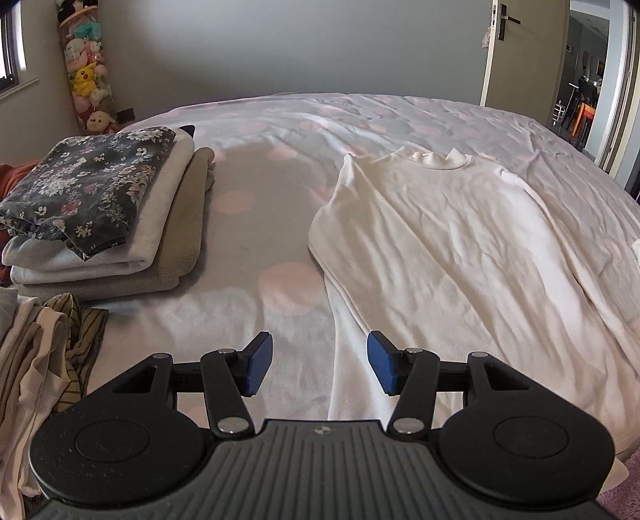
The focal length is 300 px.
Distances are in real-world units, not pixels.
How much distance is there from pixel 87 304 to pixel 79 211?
0.133 metres

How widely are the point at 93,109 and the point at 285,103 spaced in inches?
57.39

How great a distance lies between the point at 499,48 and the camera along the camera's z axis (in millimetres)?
1208

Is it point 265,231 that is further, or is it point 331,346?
point 265,231

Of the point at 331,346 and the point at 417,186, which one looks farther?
the point at 417,186

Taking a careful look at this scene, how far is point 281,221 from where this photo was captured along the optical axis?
1.304 feet

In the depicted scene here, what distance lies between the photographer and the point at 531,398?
60 millimetres

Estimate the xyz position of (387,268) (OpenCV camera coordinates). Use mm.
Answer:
(75, 1, 333)

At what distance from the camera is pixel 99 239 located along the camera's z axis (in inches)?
8.72

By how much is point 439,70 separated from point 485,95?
34.1 centimetres

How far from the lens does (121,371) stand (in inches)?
9.58

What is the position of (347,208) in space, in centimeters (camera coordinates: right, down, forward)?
(3.6, -8.1, 40.7)

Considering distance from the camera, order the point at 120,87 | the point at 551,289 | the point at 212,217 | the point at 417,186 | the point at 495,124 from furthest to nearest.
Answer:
1. the point at 120,87
2. the point at 495,124
3. the point at 417,186
4. the point at 212,217
5. the point at 551,289

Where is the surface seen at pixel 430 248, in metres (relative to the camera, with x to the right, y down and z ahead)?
(0.137, -0.024, 0.359)

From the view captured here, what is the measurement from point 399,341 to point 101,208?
32.5 cm

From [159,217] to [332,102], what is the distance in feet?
2.449

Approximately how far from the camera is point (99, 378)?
0.234m

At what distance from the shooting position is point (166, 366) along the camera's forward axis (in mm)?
83

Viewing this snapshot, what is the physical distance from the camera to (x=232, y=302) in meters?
0.306

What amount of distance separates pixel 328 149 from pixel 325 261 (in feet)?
1.051

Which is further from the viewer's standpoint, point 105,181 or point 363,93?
point 363,93

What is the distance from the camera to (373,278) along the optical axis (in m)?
0.324

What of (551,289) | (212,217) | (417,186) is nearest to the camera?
(551,289)
